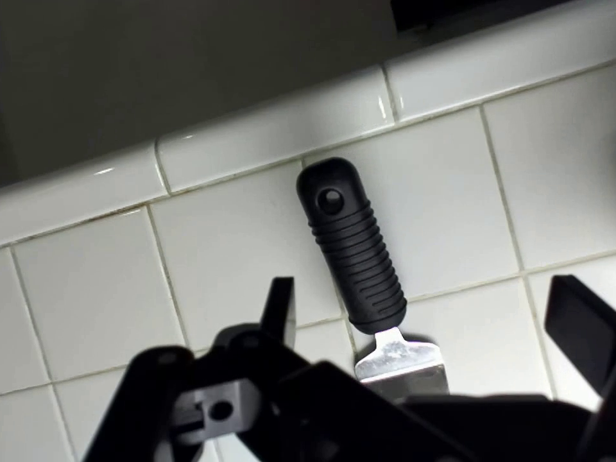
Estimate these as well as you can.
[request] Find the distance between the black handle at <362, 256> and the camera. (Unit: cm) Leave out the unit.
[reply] 25.2
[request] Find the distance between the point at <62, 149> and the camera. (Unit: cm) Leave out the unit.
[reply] 143.4
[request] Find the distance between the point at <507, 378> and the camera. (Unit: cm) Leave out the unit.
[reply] 28.0
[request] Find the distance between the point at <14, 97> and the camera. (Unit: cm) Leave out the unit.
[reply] 144.7
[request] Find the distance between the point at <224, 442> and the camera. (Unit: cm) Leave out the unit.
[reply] 32.7
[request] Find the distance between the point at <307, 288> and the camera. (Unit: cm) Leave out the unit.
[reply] 30.3
